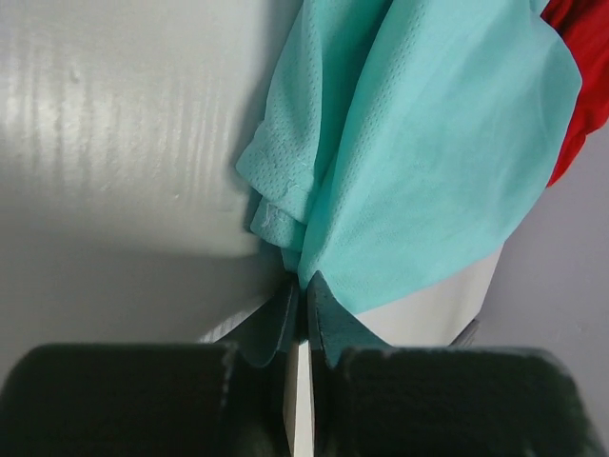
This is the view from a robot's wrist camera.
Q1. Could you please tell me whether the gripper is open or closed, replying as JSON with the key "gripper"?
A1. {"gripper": "closed"}

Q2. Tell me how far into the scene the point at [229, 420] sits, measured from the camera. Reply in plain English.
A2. The photo places the point at [229, 420] at a depth of 3.5 cm.

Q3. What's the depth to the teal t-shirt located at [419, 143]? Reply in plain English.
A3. The teal t-shirt located at [419, 143] lies at roughly 16.6 cm from the camera.

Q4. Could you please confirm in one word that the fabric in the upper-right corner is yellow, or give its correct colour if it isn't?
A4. Red

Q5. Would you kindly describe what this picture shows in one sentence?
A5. A dark two-fingered gripper is pinching a piece of teal fabric above a pale, shiny surface, with some red fabric at the upper right.

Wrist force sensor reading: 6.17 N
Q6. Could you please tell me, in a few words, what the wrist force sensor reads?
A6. 6.17 N

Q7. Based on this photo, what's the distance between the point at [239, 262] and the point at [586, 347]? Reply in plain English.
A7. A straight line from the point at [239, 262] to the point at [586, 347] would be 80.5 cm long.

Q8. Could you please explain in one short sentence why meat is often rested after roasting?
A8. Resting lets the juices settle so the meat stays moist when cut.

